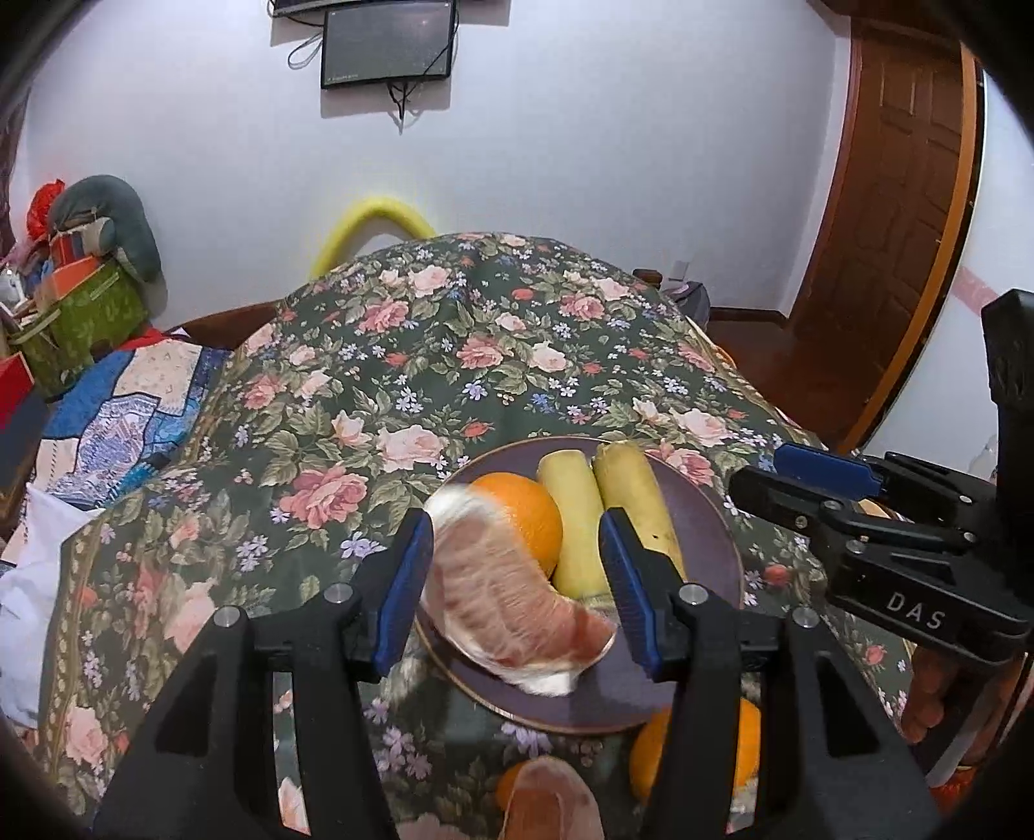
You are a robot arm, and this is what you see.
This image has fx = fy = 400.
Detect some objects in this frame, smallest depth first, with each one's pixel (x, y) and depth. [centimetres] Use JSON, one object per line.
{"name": "purple plate", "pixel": [614, 694], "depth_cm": 15.7}
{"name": "orange fruit", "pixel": [528, 506], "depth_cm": 18.0}
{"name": "yellow banana", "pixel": [625, 479], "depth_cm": 22.9}
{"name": "yellow banana", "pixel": [567, 475], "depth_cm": 23.6}
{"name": "yellow foam tube", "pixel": [393, 210], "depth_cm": 114.2}

